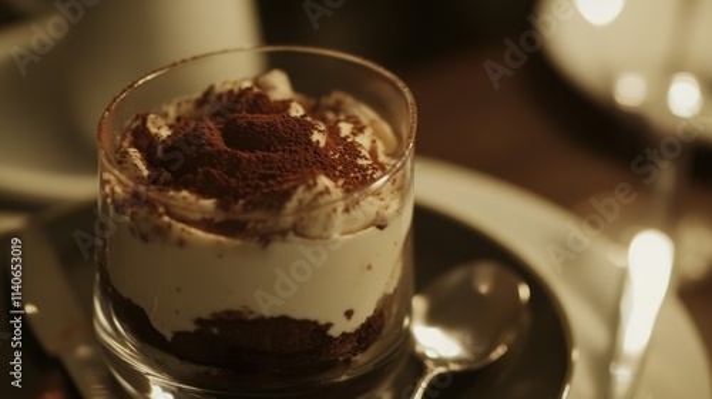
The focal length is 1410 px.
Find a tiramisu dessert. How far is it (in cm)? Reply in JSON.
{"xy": [258, 230], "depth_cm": 32.6}
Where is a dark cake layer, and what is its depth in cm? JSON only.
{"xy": [257, 341], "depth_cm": 34.1}
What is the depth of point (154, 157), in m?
0.351
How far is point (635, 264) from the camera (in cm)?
43.0
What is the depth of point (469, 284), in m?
0.406
